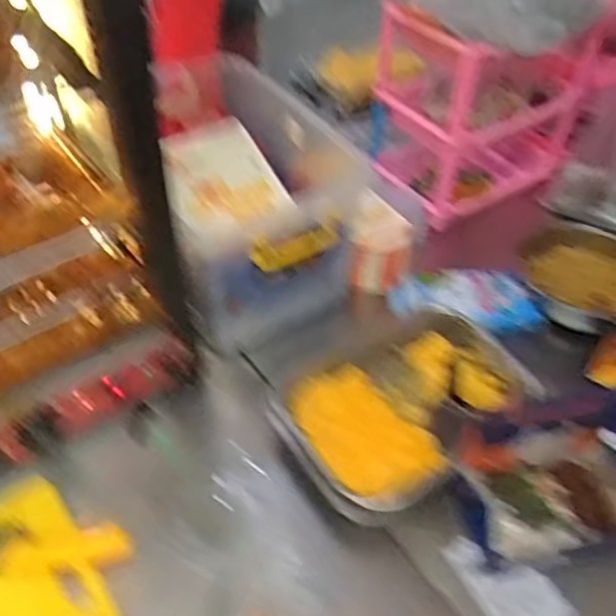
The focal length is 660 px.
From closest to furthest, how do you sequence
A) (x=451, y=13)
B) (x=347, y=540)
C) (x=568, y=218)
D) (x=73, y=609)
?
(x=73, y=609) < (x=347, y=540) < (x=451, y=13) < (x=568, y=218)

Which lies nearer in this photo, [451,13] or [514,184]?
[451,13]

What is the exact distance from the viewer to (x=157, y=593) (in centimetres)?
67.9

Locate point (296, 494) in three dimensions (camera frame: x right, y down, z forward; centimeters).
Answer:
(-1.3, 21.6, 76.1)

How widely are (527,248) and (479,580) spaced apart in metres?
0.549

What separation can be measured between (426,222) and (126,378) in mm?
560

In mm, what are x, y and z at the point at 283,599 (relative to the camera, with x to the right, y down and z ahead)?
(-26, 313, 706)

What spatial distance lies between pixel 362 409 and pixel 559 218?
0.581m

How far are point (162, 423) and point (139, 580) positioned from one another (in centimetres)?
20.9

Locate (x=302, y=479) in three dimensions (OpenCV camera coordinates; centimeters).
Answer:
(-0.6, 20.2, 77.2)

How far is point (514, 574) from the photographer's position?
0.699m

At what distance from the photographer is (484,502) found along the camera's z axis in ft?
2.353

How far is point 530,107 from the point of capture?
3.595ft

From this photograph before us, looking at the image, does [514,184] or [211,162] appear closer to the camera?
[211,162]

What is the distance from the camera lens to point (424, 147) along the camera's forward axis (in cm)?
107.4

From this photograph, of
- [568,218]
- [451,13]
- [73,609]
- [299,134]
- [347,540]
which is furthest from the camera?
[568,218]

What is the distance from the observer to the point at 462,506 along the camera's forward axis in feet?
2.360

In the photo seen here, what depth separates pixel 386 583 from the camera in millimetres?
712

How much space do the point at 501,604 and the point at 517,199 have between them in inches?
28.37

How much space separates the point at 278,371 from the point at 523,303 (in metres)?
0.364

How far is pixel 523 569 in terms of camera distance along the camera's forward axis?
2.290 feet

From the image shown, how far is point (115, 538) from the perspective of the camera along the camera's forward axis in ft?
2.328
